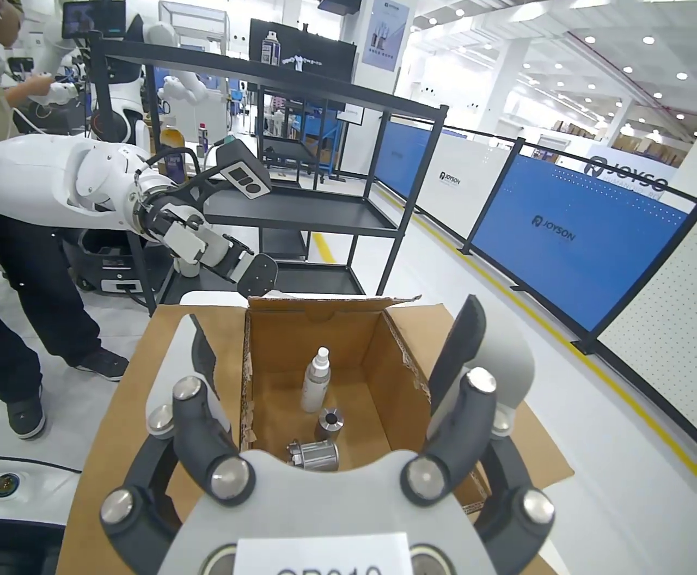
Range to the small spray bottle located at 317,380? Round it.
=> 39 centimetres
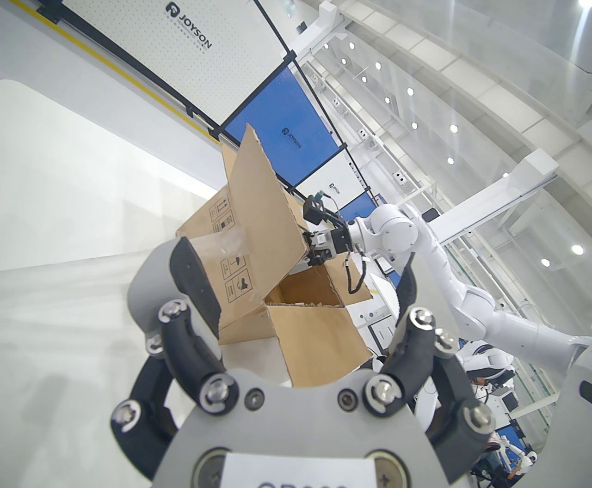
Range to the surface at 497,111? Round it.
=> 518 centimetres
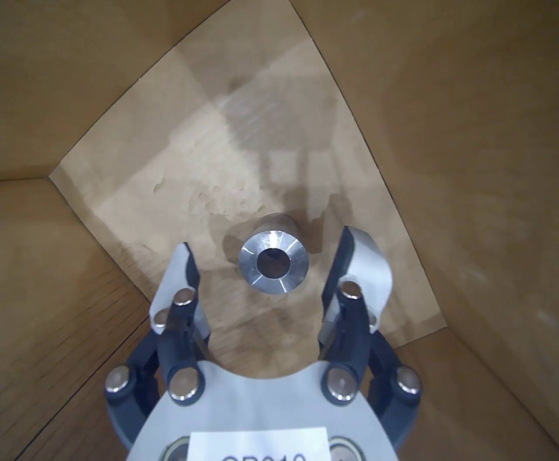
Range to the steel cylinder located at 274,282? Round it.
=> 13 centimetres
